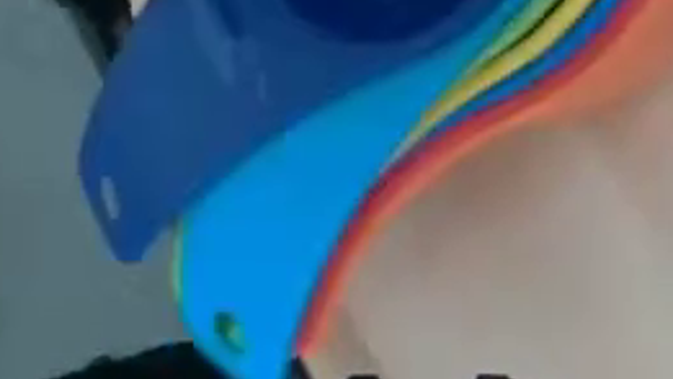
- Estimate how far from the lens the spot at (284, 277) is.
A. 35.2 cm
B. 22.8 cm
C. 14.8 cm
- C
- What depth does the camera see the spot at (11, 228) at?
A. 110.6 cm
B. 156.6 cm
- B
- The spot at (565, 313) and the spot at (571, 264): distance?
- 1.1 cm
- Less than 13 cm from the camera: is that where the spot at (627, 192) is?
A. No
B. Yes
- A
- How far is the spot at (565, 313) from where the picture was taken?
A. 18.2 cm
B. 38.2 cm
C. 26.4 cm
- A
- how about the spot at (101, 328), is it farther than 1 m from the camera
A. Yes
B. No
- A
